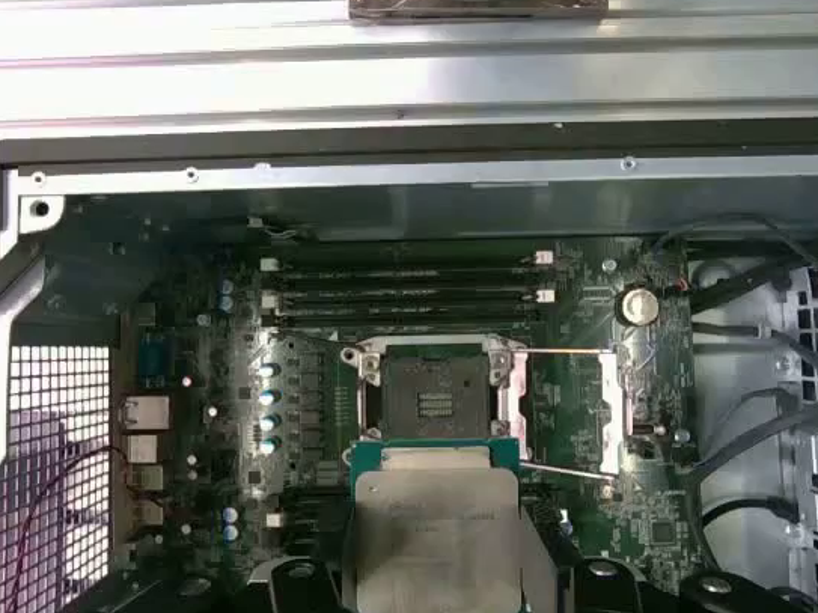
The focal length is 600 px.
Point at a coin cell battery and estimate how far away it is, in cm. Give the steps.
Pixel: (640, 304)
Edge pixels: (615, 305), (659, 305)
Size in the image = 659 − 615 = 44 px
Actual size ≈ 2.3 cm
Distance = focal length × actual size ÷ size in the image = 600 × 2.3 ÷ 44 = 31.4 cm
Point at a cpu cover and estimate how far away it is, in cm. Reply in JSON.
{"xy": [609, 413], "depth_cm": 32.7}
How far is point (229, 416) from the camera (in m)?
0.331
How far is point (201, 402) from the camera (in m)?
0.332
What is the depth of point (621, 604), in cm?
9.7
